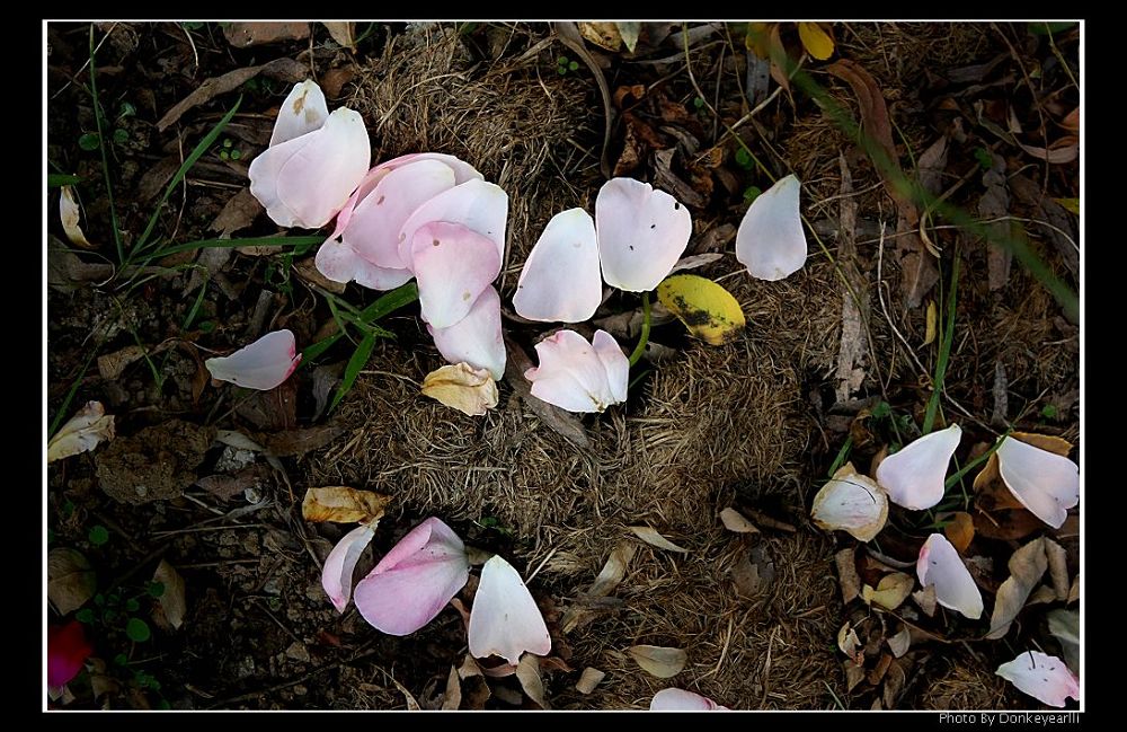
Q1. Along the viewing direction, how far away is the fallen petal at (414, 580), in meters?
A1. ~0.39 metres

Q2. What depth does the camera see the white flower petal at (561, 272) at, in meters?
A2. ~0.38 metres

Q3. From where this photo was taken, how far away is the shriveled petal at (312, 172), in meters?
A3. ~0.38 metres

